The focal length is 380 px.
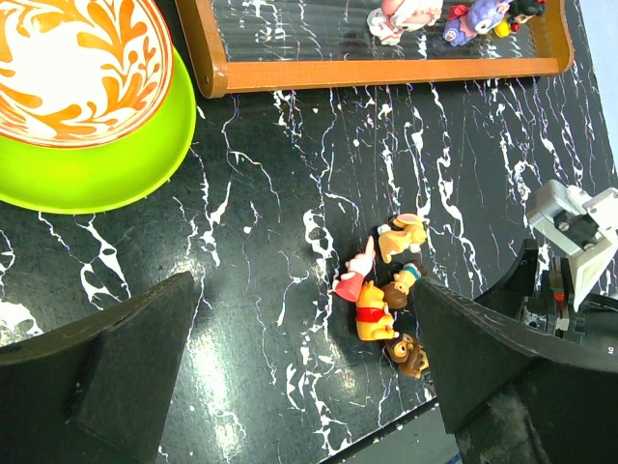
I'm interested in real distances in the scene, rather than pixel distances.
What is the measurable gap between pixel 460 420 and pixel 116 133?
20.8cm

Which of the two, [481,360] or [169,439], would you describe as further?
[169,439]

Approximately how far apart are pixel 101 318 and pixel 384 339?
0.286 metres

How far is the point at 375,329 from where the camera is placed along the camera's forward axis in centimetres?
31.0

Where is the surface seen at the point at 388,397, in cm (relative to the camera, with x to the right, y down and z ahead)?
(7.1, 14.7, 34.1)

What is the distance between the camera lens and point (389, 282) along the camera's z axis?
35.4 centimetres

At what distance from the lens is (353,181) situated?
346 millimetres

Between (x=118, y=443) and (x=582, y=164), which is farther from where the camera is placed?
(x=582, y=164)

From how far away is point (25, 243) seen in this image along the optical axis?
0.736ft

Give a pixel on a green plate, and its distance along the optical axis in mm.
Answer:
(106, 184), 241 mm

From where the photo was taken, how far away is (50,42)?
22.3 cm

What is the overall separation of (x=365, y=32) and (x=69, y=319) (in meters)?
0.353

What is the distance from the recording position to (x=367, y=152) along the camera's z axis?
35.6 cm

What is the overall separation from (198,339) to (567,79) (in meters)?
0.621

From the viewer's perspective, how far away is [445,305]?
0.116 meters

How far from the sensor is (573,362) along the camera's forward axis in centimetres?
6.7

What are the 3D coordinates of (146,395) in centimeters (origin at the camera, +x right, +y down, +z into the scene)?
(-4.5, 4.4, 10.3)

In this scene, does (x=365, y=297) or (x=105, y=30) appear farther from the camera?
(x=365, y=297)
